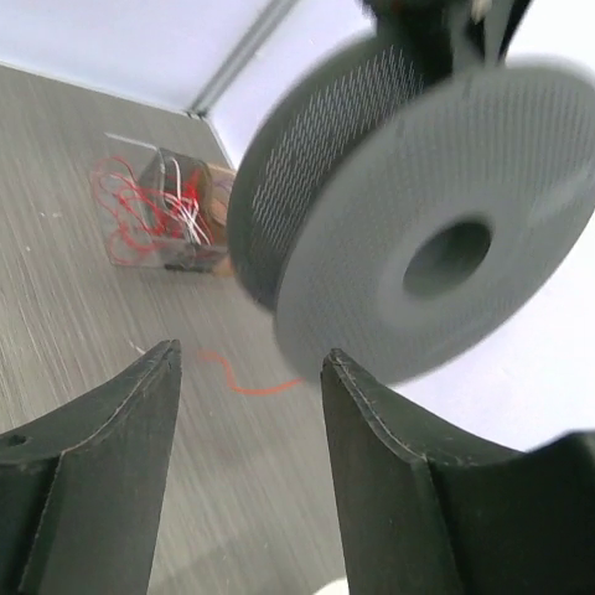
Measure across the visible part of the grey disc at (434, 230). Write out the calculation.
Real size ≈ 18.1 cm
Edge pixels: (291, 362), (594, 85)
Size in the image = √((594 − 291)² + (362 − 85)²) = 411 px
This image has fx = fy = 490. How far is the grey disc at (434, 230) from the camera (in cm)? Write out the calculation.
Depth = focal length × real size ÷ size in the image = 490 × 18.1 ÷ 411 = 21.6 cm
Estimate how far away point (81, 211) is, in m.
0.597
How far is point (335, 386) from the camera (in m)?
0.122
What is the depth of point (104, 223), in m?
0.610
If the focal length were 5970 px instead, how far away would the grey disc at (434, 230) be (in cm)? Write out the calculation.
Depth = focal length × real size ÷ size in the image = 5970 × 18.1 ÷ 411 = 262.9 cm
